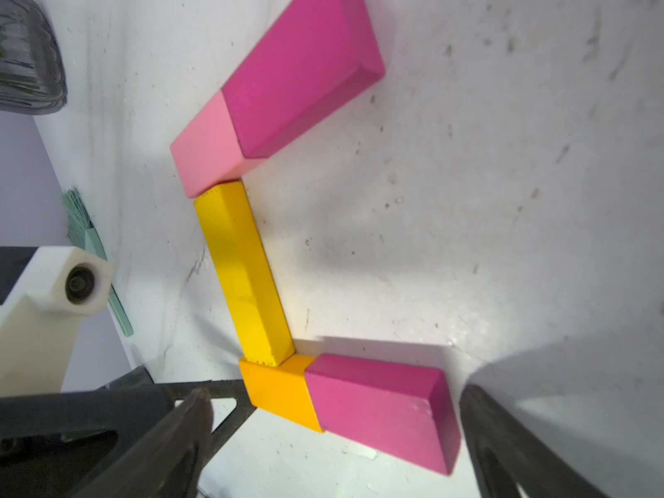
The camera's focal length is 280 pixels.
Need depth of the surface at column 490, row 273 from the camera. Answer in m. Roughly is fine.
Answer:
0.08 m.
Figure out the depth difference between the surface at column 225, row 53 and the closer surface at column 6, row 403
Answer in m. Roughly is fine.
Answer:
0.04 m.
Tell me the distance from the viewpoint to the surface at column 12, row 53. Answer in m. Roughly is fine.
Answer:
0.26 m.
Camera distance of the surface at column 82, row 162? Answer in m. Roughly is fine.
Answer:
0.33 m.
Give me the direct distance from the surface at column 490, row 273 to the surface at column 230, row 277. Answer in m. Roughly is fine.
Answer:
0.12 m.
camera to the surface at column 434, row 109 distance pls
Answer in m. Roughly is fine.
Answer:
0.08 m.
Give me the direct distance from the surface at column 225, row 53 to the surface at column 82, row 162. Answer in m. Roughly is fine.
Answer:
0.32 m.
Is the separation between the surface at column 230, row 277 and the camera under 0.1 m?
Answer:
Nope.
